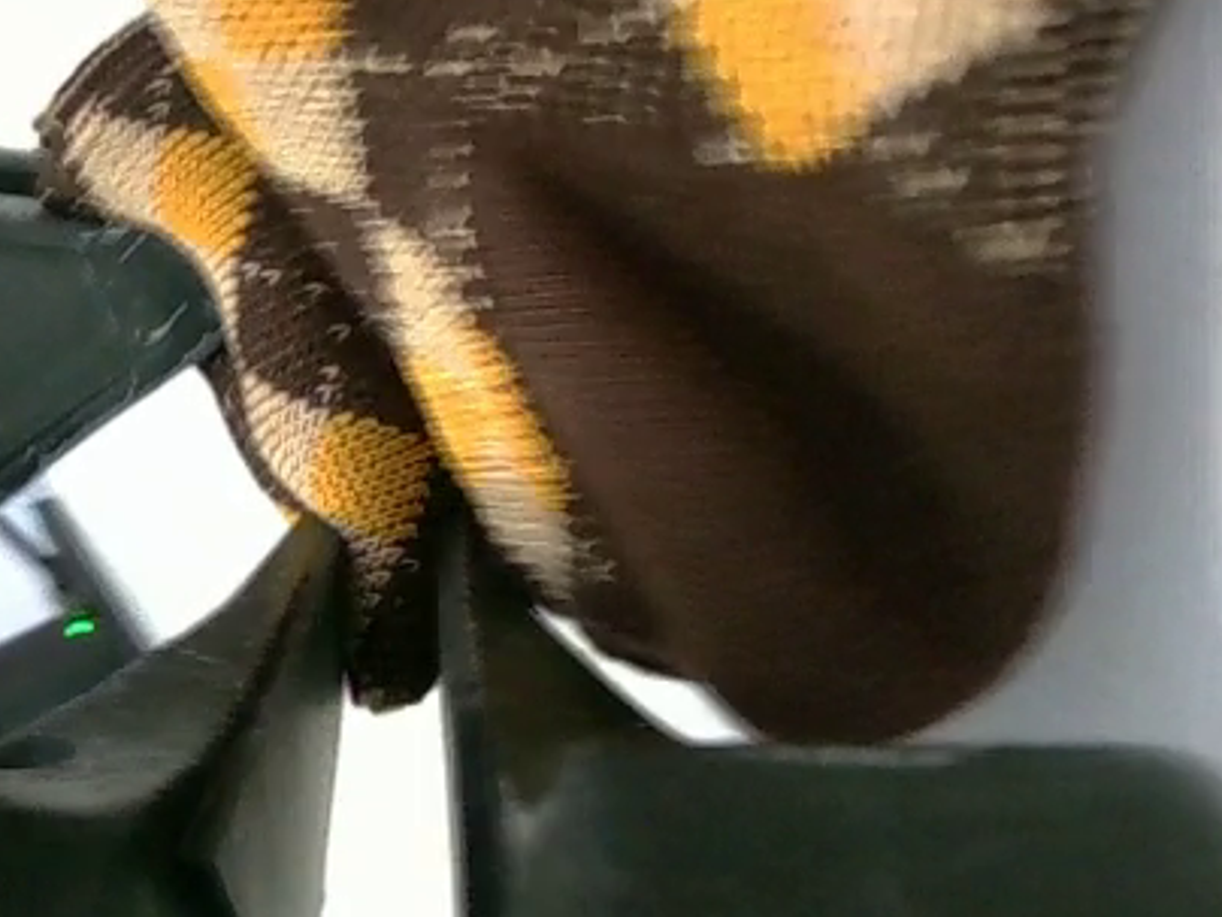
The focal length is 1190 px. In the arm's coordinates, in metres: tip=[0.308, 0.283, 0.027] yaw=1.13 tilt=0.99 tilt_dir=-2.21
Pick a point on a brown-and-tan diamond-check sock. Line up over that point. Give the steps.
Brown-and-tan diamond-check sock: at (612, 86)
Where the gripper would land: (490, 485)
Offset right in the picture ≈ 0.027 m
Offset up in the picture ≈ 0.070 m
Picture right, in the arm's axes = (cos(yaw), sin(yaw)) = (cos(1.13), sin(1.13)) = (0.427, 0.904)
Picture up, in the arm's axes = (-sin(yaw), cos(yaw)) = (-0.904, 0.427)
Move = offset right × picture right + offset up × picture up = 0.027 × (0.427, 0.904) + 0.070 × (-0.904, 0.427) = (-0.052, 0.054) m
Goal = tip + move = (0.308, 0.283) + (-0.052, 0.054) = (0.256, 0.337) m
Length of the move = √((-0.052)² + 0.054²) = 0.075 m
Already lined up (within 0.02 m)? 0.075 ≥ 0.02, so no
